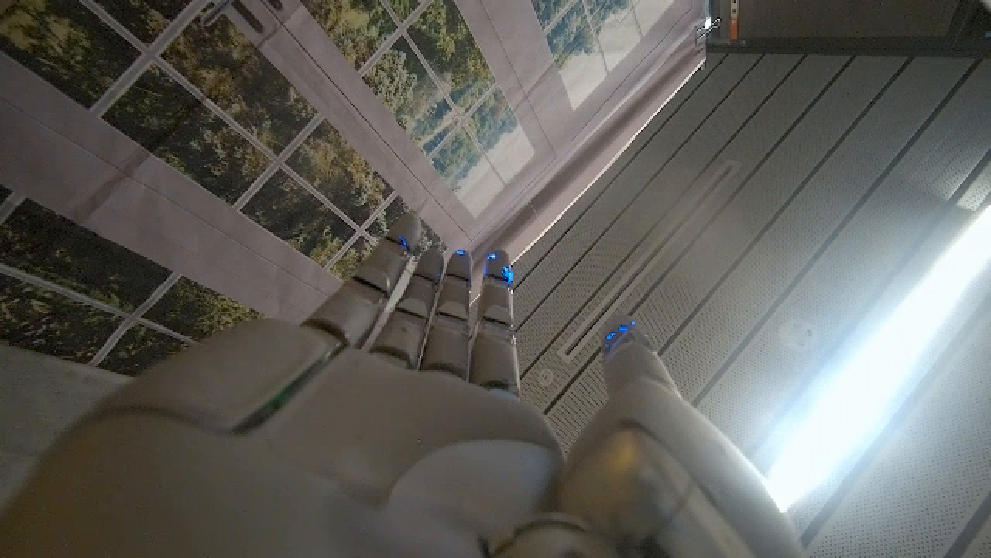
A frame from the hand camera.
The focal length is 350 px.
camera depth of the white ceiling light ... 1.029 meters
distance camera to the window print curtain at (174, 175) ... 0.582 meters
